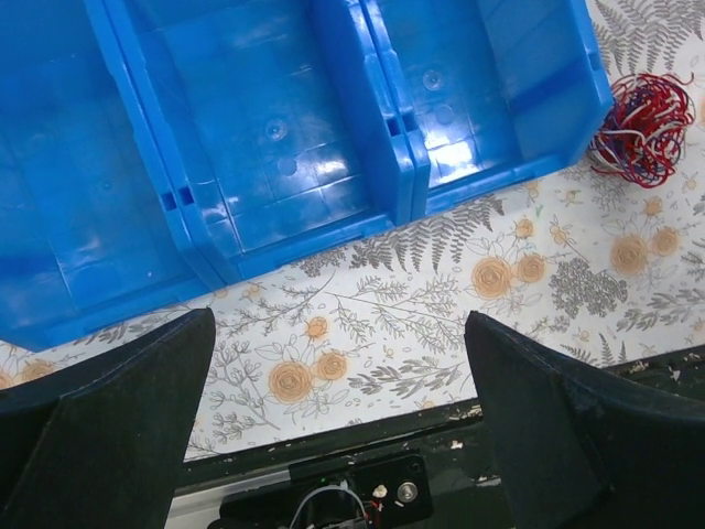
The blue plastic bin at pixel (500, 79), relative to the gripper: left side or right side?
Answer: right
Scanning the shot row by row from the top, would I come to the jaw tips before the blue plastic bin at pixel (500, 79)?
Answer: no
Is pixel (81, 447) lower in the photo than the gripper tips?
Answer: yes
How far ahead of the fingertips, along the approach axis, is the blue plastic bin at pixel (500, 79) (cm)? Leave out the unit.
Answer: 31.0
